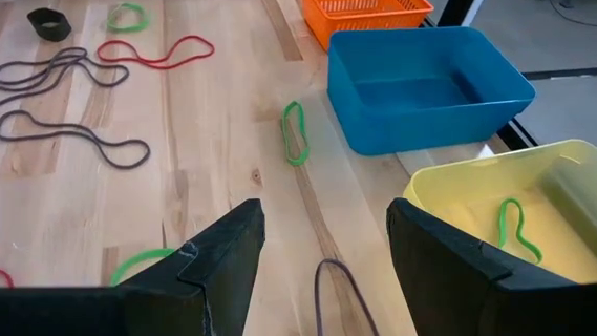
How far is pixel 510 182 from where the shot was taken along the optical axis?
31.3 centimetres

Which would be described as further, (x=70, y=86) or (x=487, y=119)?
(x=70, y=86)

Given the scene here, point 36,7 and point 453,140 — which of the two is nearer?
point 453,140

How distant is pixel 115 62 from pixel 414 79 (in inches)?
14.10

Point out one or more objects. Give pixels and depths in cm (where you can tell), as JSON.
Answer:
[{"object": "blue basket", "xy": [426, 85], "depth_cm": 41.7}, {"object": "green band", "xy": [296, 133]}, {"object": "yellow basket", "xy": [532, 213], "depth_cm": 31.6}]

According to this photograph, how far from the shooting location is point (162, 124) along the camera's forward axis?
0.34m

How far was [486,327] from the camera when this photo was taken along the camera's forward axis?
62mm

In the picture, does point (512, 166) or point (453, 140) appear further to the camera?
point (453, 140)

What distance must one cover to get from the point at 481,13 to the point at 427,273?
282.1cm

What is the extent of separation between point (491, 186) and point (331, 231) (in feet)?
0.51

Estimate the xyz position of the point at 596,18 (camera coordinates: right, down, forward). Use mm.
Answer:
(2202, -1104, 2465)

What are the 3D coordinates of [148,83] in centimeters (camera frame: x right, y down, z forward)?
(-16.6, -9.3, 37.3)

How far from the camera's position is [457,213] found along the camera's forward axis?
1.014 feet

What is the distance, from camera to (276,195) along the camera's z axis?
0.30m

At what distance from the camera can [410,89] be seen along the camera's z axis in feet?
1.35

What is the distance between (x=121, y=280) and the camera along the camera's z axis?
0.811 feet

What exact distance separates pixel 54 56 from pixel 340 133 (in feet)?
1.11

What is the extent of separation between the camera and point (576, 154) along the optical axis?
0.29 metres
